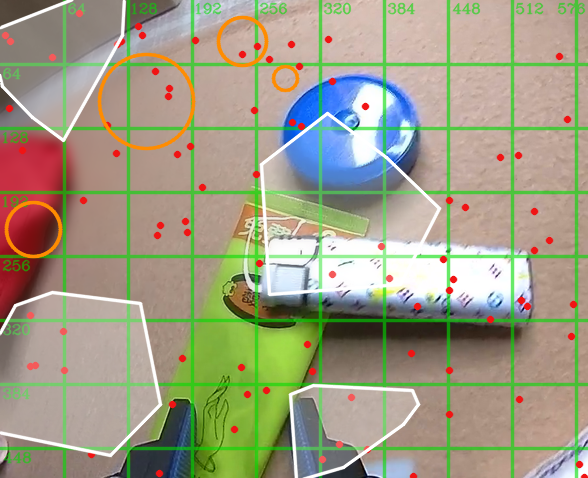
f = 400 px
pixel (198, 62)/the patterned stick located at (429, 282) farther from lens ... pixel (198, 62)
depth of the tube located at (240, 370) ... 11.7 centimeters
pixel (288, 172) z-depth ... 15.6 centimeters
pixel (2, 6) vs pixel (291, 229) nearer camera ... pixel (291, 229)
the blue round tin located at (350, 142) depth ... 13.5 centimeters
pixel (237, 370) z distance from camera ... 11.8 centimeters
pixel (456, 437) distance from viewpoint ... 10.3 centimeters
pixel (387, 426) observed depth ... 11.1 centimeters
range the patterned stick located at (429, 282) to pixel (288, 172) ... 7.2 centimeters
